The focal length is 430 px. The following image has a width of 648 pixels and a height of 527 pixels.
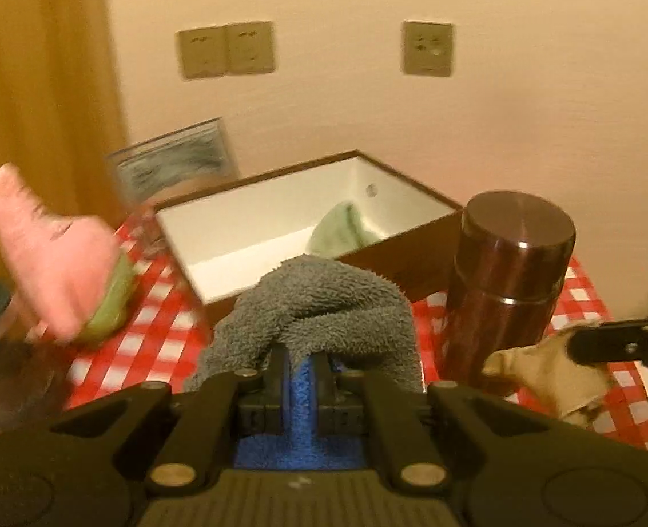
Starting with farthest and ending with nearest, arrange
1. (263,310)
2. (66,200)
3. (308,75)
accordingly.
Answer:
(308,75) > (66,200) > (263,310)

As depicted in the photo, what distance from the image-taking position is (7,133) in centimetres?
43.4

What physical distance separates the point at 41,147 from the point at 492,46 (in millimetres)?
724

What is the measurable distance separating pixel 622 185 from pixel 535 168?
0.701 ft

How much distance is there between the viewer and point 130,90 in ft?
2.302

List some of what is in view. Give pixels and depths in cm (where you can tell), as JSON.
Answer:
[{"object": "grey-and-blue towel", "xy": [311, 305], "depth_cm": 14.0}, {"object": "thin beige cloth", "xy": [549, 379]}, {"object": "pale green cloth", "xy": [340, 228], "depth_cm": 57.8}, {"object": "open brown box", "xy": [311, 225]}]

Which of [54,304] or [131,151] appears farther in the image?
[131,151]

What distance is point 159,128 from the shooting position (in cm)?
74.2

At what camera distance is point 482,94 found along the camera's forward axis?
0.646 m

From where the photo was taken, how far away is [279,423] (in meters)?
0.096

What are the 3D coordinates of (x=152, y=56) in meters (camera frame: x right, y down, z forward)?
(-0.307, -0.375, 0.662)

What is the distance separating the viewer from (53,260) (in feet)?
1.400

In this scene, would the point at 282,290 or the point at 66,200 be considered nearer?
the point at 282,290

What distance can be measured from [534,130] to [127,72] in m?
0.752

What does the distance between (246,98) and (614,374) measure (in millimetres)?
704

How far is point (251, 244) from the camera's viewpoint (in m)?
0.673

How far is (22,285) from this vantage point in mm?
435

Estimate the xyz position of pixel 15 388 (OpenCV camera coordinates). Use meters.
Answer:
(-0.320, 0.135, 0.347)
